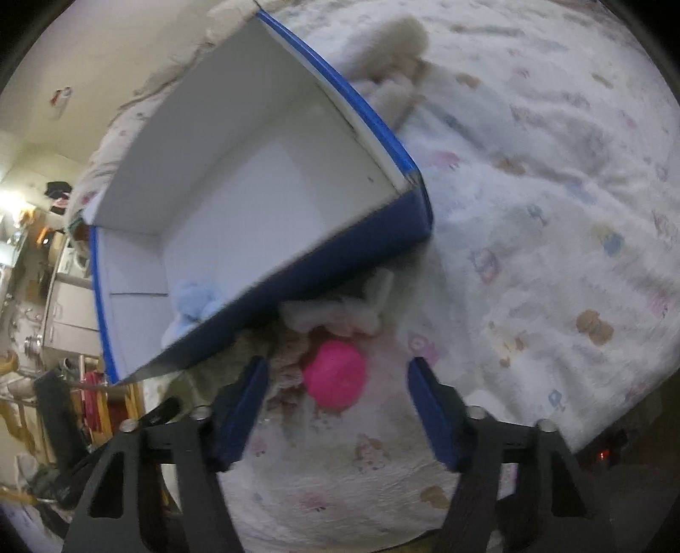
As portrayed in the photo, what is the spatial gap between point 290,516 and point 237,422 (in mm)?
195

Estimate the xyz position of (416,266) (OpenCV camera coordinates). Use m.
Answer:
(0.056, -0.020, 0.182)

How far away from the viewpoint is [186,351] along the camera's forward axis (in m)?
0.176

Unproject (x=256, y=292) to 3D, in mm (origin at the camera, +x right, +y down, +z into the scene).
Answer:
(-37, -1, 116)

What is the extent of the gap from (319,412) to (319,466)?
47 mm

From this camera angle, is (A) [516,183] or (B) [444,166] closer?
(A) [516,183]

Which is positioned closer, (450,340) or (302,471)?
(450,340)

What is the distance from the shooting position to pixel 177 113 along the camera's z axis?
0.183 m

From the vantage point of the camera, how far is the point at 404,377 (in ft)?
0.550

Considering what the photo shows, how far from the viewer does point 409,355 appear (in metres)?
0.169

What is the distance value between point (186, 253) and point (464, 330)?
1.077ft

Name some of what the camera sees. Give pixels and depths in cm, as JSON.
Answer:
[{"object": "bed", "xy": [553, 238], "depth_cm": 13.2}, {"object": "pink ball", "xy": [336, 374], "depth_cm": 16.4}]

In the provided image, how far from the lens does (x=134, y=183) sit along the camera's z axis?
0.756ft

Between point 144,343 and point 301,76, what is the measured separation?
36.3 cm

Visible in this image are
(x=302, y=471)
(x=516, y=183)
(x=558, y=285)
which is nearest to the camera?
(x=558, y=285)

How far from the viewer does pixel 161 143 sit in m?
0.206

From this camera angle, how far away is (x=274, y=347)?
0.710 feet

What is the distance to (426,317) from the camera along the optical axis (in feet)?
0.557
